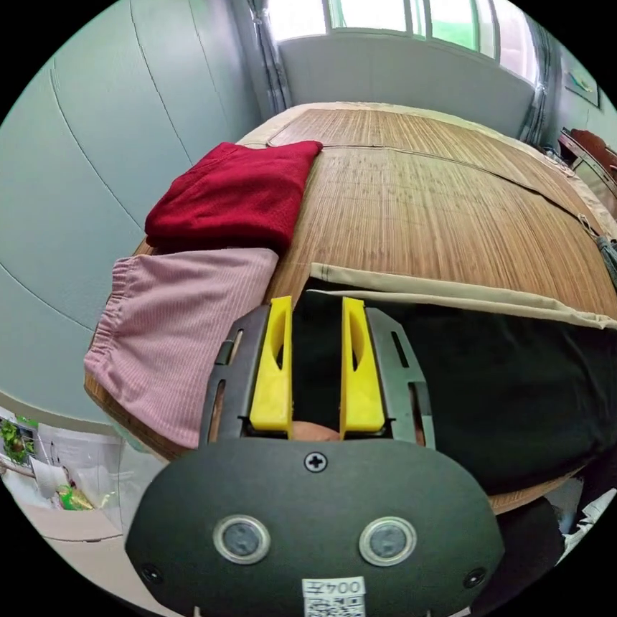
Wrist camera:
> I want to know how far the surface at (234, 176) is from the camera. Give it in centimetres. A rough figure will do.
36 cm
> I want to know how far the surface at (354, 138) is from the camera. Give it in centimetres. A rough figure will do.
55 cm
> I want to know how far the surface at (141, 301) is from the camera. Give it in centimetres. A rough figure will do.
24 cm
> I want to know how far the surface at (194, 294) is from the camera. Give it in centimetres. A rough figure will do.
25 cm
> I want to know how far the surface at (160, 341) is from the camera. Give it in centimetres. A rough figure will do.
24 cm
> I want to know how far the surface at (266, 247) is from the camera. Give it in centimetres. A rough figure will do.
32 cm
> How far off is the surface at (151, 316) from whoever took this picture, in centimetres? A rough figure will do.
24 cm
> Estimate the real-world distance between the surface at (194, 294) and the surface at (354, 138). Give it in centimetres. A rough figure will do.
73 cm
